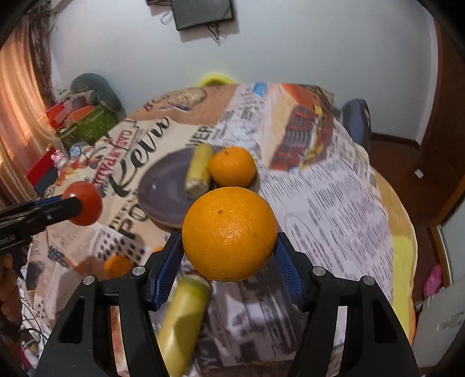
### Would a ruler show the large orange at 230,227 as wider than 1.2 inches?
Yes.

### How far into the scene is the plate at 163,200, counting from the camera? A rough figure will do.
27 centimeters.

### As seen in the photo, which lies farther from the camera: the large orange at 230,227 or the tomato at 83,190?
The tomato.

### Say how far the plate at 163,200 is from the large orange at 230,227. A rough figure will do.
20 centimeters.

